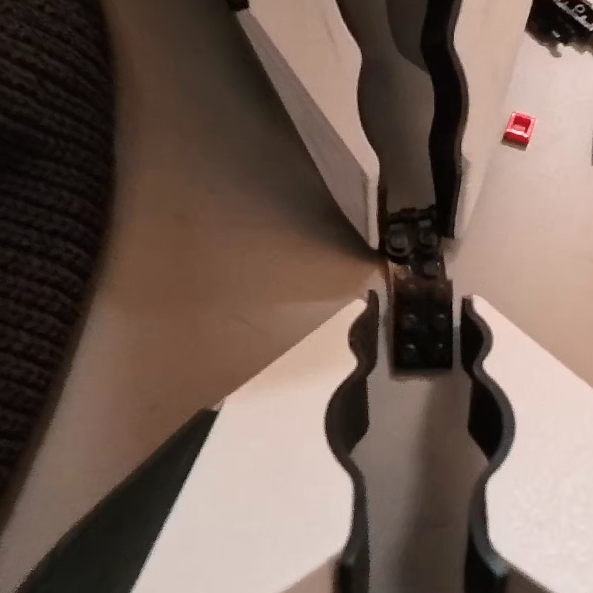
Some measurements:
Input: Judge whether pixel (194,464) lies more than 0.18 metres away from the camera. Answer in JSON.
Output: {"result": false}
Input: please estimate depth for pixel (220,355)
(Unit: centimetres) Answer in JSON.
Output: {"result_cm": 16.6}
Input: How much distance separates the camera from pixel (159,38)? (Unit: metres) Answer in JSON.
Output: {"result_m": 0.205}
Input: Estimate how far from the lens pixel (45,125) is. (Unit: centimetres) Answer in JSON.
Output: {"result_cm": 16.8}
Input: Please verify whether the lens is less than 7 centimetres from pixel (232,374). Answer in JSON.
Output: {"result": false}
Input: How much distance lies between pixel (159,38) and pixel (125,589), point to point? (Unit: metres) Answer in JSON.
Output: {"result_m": 0.179}
